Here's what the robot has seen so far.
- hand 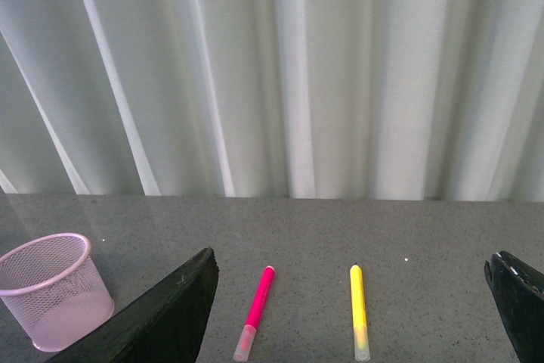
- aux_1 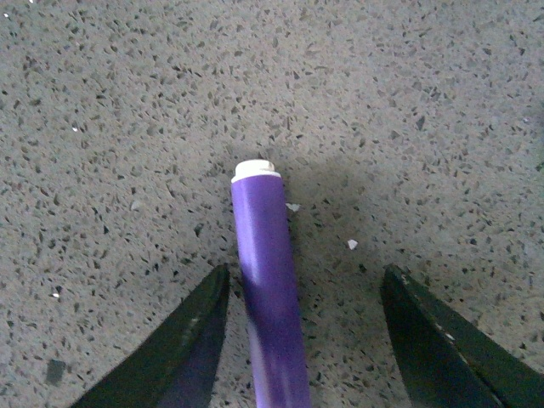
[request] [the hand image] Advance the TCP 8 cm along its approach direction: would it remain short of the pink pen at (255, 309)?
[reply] Yes.
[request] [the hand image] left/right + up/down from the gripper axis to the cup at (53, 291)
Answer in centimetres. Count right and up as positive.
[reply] -28.5, -19.7
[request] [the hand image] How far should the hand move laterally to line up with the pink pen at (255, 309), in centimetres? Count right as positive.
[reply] -8.9
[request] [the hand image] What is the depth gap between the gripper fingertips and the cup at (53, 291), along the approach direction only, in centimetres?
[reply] 16.1
